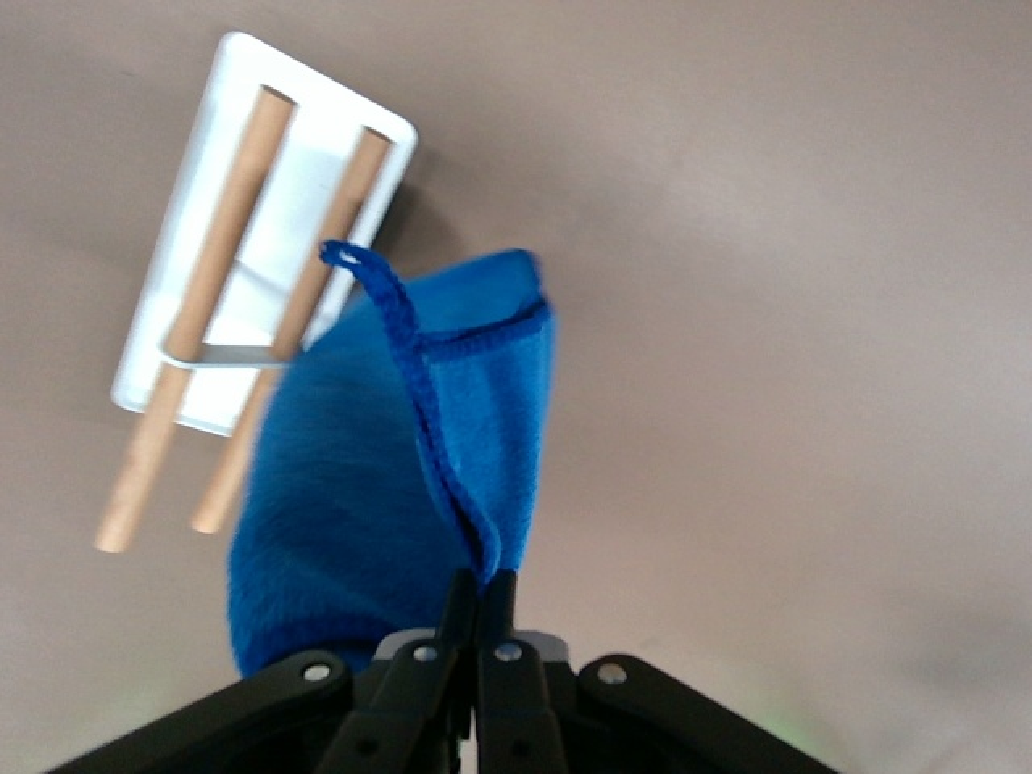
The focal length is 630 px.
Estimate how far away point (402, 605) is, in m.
0.18
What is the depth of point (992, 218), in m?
0.51
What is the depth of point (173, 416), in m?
0.29
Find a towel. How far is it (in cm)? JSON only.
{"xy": [392, 479], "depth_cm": 20.4}
